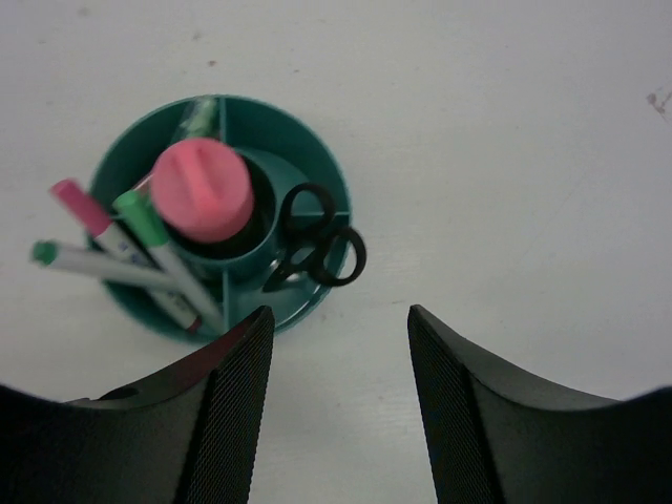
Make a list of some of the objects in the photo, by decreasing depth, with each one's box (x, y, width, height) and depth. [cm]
teal round desk organizer: [90, 96, 262, 242], 29.6 cm
black scissors: [262, 183, 104, 109], 24.5 cm
pink marker: [49, 178, 153, 155], 21.4 cm
green marker: [113, 190, 112, 143], 20.3 cm
pink cylindrical object: [49, 178, 63, 59], 19.9 cm
green marker: [32, 240, 146, 51], 18.9 cm
pink marker: [150, 138, 112, 118], 18.6 cm

